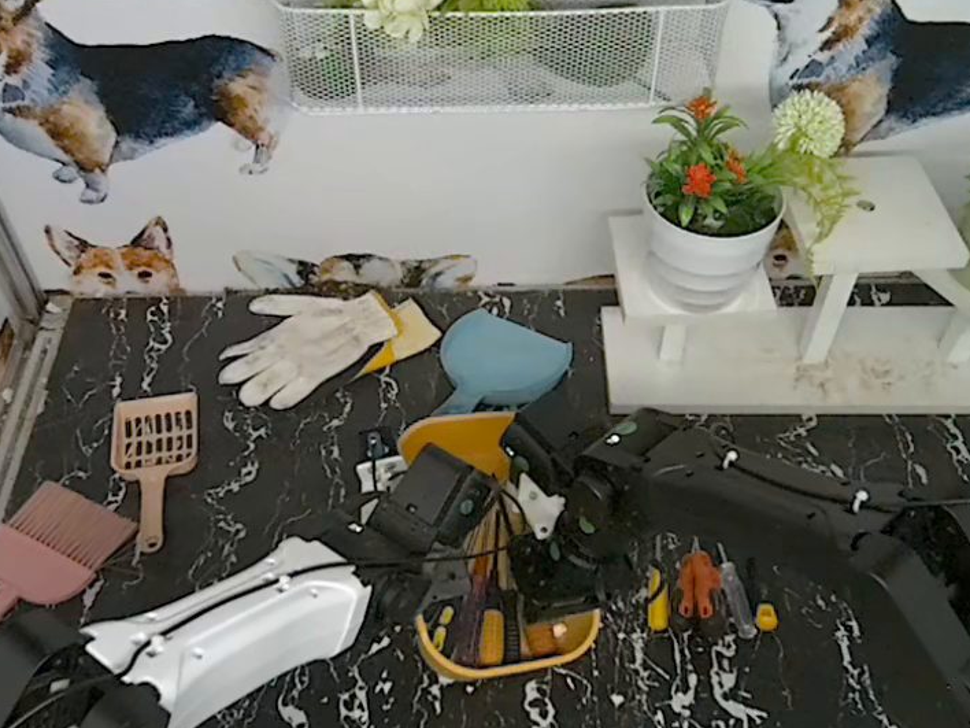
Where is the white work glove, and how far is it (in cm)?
(278, 365), 113.9 cm
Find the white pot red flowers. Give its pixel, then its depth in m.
(693, 269), 0.946 m
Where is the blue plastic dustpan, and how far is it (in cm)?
(491, 358), 118.4 cm
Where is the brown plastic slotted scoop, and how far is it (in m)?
(152, 439), 1.105 m
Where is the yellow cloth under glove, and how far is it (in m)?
(411, 329), 1.193 m
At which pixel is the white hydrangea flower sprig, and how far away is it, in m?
(802, 166), 0.917 m
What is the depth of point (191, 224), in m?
1.205
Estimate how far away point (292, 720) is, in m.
0.907
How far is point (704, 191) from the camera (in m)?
0.888
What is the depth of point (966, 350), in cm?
113.8
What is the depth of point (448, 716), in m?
0.908
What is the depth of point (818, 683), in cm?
92.3
